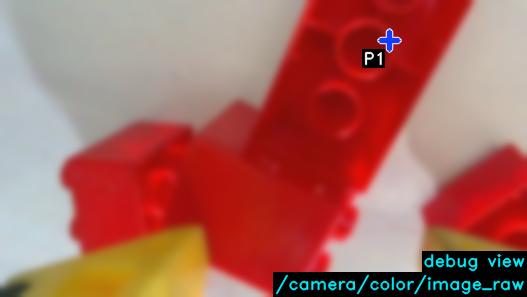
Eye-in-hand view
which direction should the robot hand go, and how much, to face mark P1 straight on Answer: right 1.6 centimeters, up 4.8 centimeters
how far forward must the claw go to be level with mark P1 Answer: 1.3 centimeters
